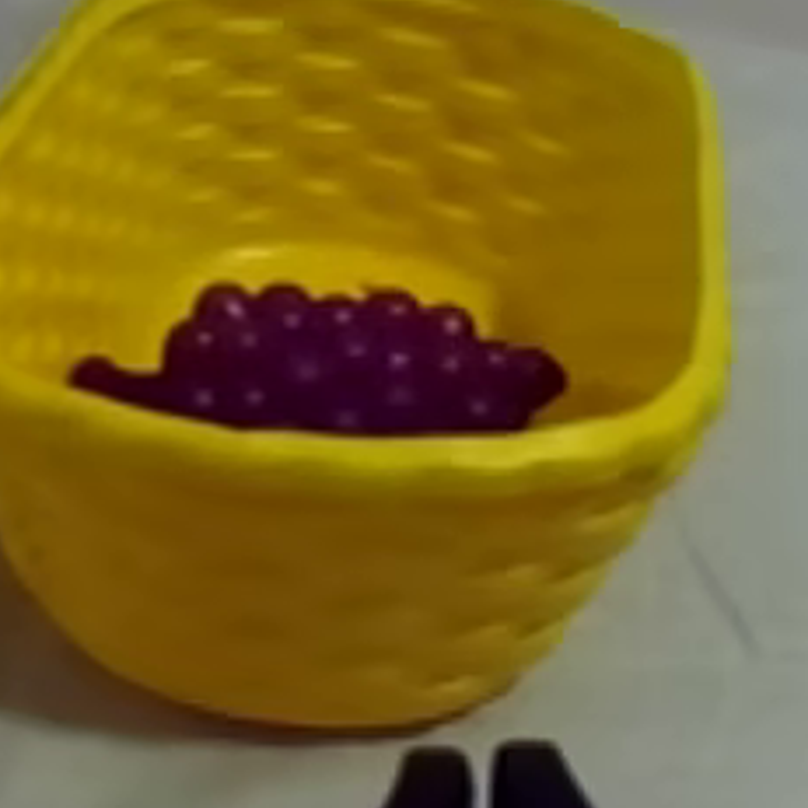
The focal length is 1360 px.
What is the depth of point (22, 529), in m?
0.300
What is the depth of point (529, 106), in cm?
43.2
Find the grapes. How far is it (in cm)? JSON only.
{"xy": [320, 358], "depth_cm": 37.4}
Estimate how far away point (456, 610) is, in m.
0.292
